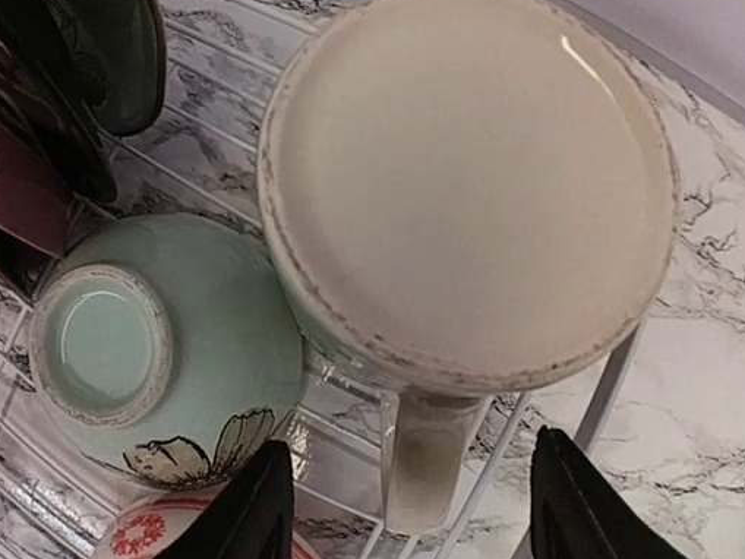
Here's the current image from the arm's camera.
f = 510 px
(1) Does the dish rack at (22, 493) need to move down or up in the image so that it reaches the cream mug?
Solution: up
(2) Is the dish rack at (22, 493) found to the left or right of the cream mug in this wrist-cam image?
Solution: left
(3) Does the cream mug lie farther from the camera than the dish rack at (22, 493), or closer to it?
Solution: closer
